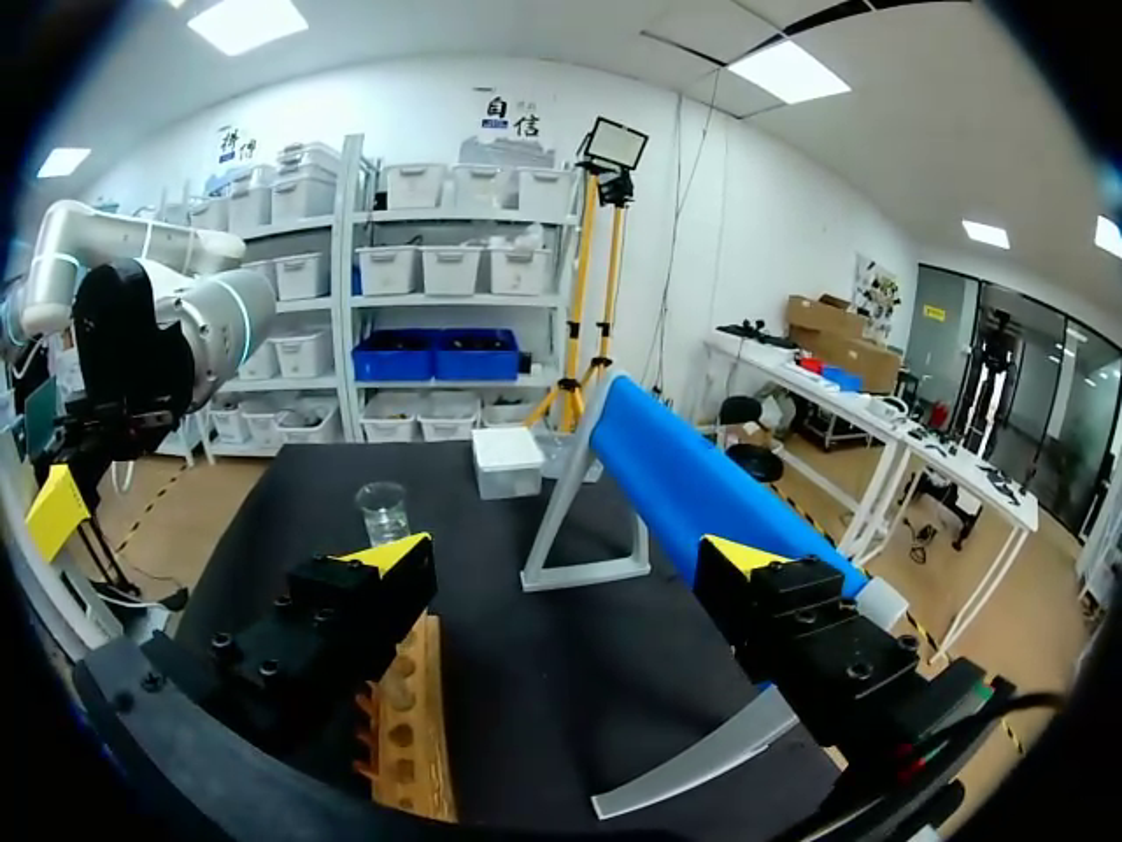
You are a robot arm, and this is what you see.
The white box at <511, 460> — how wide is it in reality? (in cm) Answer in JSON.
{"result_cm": 10.7}
